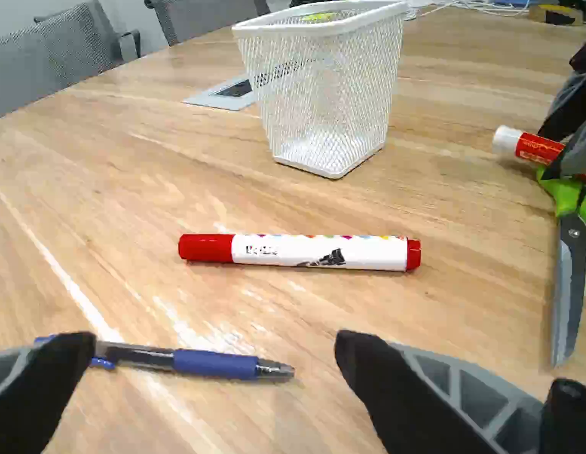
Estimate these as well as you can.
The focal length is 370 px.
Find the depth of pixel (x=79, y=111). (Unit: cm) 57.3 cm
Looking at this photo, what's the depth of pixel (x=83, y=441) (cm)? 13.8 cm
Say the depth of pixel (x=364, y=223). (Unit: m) 0.244 m
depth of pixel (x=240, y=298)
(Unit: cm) 20.0 cm
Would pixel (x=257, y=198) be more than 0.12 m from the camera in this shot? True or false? true
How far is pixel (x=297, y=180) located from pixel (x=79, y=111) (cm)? 48.6 cm
